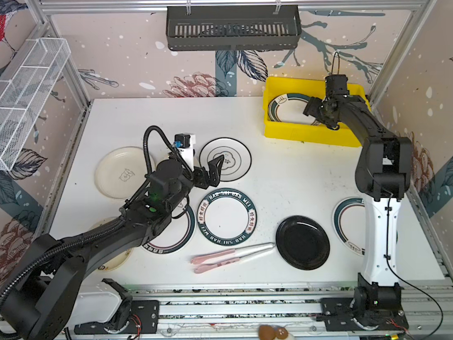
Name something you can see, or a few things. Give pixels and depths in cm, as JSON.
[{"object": "plate green rim red text", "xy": [226, 216], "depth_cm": 91.4}, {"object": "aluminium rail base", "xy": [233, 317], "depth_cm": 75.5}, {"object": "aluminium frame top bar", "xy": [164, 8], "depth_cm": 94.2}, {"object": "black hanging wire basket", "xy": [189, 31], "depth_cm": 96.7}, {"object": "pink white utensil", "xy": [195, 259], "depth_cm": 81.8}, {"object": "white wire mesh basket", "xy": [18, 98], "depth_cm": 82.2}]
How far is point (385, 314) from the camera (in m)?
0.68
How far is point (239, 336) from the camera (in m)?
0.72
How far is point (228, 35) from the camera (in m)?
1.09
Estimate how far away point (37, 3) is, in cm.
94.1
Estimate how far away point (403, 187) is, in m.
0.64
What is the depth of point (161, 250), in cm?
84.2
